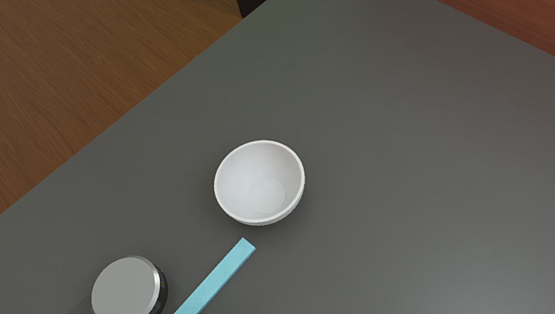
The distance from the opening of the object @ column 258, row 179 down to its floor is 0.046 meters.
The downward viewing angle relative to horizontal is 59 deg.
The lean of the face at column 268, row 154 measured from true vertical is 25 deg.
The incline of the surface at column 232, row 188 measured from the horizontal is 51 deg.
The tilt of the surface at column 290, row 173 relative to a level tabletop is 51 deg.
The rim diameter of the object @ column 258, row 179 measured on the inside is 0.105 meters.
